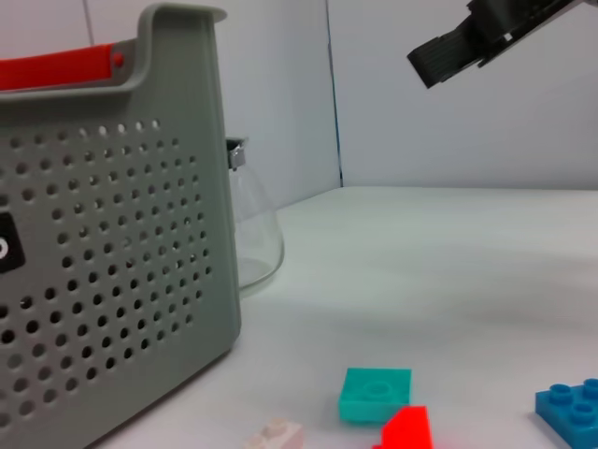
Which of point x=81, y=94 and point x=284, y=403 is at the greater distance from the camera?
point x=284, y=403

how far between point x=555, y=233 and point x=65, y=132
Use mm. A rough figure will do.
about 431 millimetres

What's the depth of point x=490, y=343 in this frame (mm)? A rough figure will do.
about 323 millimetres

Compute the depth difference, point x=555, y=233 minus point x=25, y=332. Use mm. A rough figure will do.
about 287 millimetres

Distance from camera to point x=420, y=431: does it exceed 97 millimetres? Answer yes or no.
yes

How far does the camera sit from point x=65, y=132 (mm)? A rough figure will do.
about 234 millimetres

